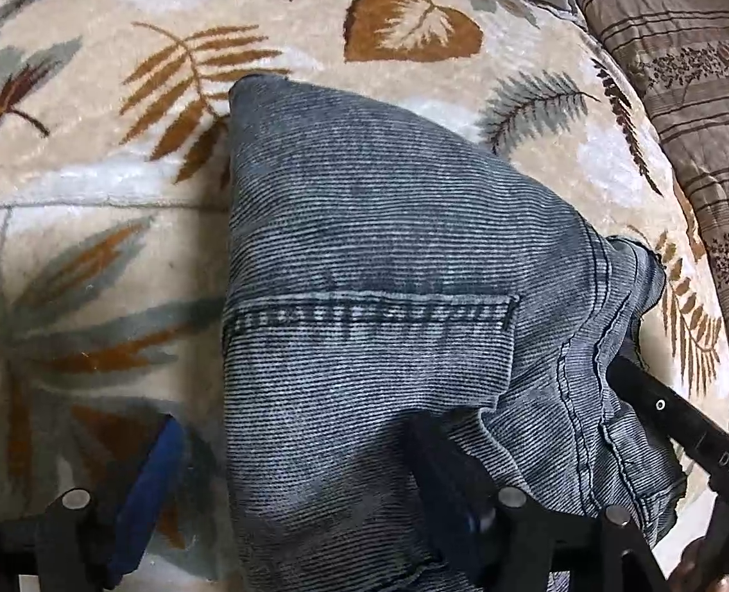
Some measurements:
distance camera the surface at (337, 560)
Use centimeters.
8.6 centimeters.
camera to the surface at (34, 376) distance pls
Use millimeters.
103 millimeters.
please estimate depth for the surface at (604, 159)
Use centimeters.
28.6 centimeters.
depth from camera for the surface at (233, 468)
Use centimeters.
9.2 centimeters.
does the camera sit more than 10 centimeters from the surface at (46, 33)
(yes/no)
Yes.
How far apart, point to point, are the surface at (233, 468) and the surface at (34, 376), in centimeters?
8.6 centimeters.
